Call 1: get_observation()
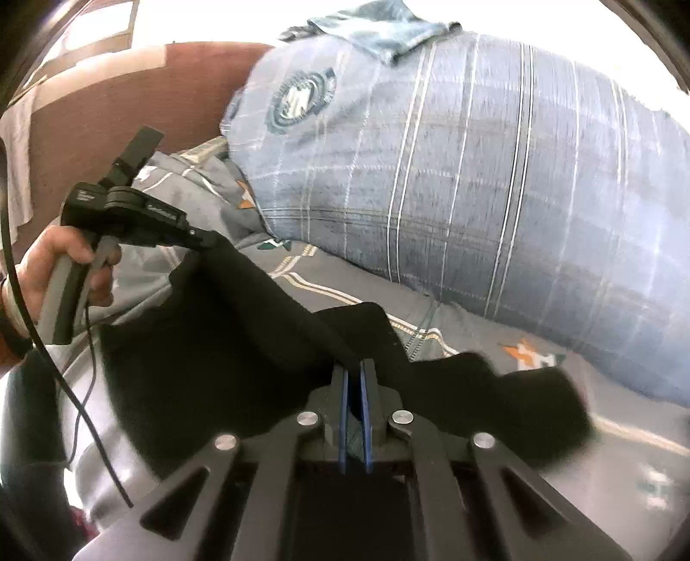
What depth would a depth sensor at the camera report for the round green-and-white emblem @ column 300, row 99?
Estimated at 38.7 centimetres.
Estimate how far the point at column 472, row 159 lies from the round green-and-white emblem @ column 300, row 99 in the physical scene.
They're about 32.9 centimetres apart.
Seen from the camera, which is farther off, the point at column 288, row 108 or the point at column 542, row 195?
It would be the point at column 288, row 108.
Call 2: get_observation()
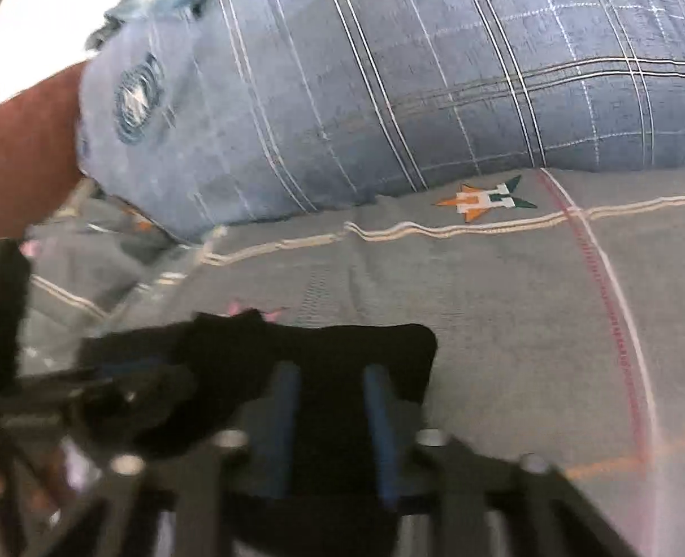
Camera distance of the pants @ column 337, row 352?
18.2 centimetres, roughly.
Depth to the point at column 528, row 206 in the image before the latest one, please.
26.3 centimetres or so.
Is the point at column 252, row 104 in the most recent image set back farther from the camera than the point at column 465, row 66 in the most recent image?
yes
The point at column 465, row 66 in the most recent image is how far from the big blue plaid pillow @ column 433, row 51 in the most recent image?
3.9 centimetres or so.
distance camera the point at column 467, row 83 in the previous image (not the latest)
I'd estimate 25.5 centimetres.
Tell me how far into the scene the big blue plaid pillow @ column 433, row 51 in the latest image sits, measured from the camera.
Close to 31.9 centimetres.
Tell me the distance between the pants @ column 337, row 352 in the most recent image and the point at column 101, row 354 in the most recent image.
Straight line: 29.1 centimetres.
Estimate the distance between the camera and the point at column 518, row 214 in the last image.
It's 27.8 centimetres away.
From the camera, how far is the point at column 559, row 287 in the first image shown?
26.3 centimetres.
